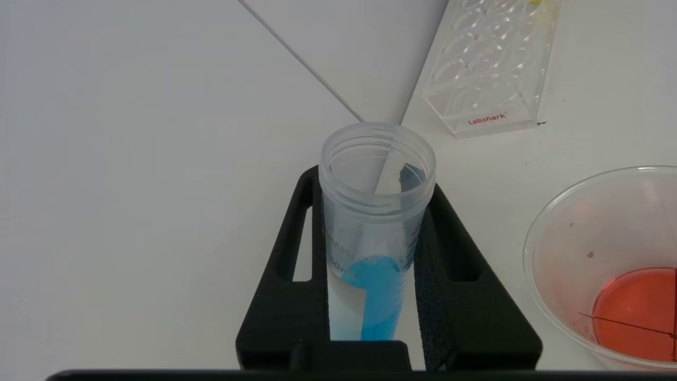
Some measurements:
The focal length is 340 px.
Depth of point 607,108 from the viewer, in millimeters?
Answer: 280 millimeters
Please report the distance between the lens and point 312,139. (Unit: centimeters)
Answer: 38.2 centimeters
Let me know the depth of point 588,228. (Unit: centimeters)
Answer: 17.0 centimeters
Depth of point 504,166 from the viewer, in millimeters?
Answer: 317 millimeters
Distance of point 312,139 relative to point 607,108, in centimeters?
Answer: 27.1 centimeters
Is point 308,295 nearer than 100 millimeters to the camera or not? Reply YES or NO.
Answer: YES
